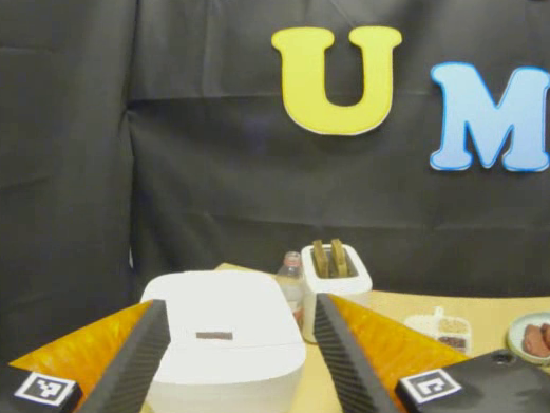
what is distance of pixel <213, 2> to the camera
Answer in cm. 89.5 cm
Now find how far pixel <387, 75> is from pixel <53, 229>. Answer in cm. 104.7 cm
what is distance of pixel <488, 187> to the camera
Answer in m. 0.774 m
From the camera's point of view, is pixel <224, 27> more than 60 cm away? Yep
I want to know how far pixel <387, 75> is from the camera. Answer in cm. 78.7 cm
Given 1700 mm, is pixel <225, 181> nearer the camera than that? Yep
